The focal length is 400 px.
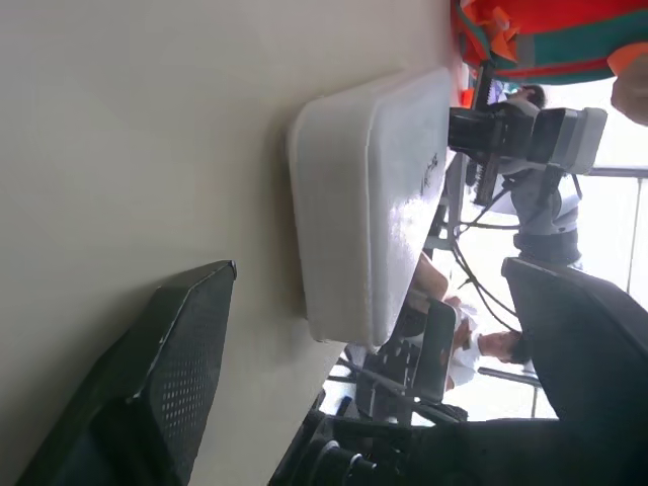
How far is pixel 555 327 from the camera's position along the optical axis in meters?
0.080

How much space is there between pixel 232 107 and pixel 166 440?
7.3 centimetres

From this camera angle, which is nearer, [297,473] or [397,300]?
[397,300]

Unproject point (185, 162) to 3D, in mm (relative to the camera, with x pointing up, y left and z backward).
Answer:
(18, 30, -88)

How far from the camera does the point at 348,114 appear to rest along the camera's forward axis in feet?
0.324

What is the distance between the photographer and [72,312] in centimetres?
7.0

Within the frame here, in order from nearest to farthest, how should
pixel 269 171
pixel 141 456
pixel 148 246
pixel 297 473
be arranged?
pixel 141 456 → pixel 148 246 → pixel 269 171 → pixel 297 473

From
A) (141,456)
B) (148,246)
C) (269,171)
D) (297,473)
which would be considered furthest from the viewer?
(297,473)

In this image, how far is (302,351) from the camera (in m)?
0.149

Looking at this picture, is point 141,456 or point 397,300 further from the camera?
point 397,300

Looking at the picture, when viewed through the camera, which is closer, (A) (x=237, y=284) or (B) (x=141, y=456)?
(B) (x=141, y=456)

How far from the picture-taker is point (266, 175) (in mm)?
113

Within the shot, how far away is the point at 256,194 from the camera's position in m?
0.110

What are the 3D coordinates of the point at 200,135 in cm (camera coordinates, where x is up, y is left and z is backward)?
(2.5, 2.8, -9.1)

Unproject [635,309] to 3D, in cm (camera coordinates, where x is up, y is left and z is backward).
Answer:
(-1.1, -5.3, -6.6)

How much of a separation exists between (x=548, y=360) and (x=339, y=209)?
0.192 feet

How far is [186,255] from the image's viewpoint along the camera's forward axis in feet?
0.305

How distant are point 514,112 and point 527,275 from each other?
1.020ft

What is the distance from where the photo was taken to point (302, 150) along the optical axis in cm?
10.1

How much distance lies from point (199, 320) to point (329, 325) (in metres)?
0.059

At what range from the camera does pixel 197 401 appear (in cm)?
7.4
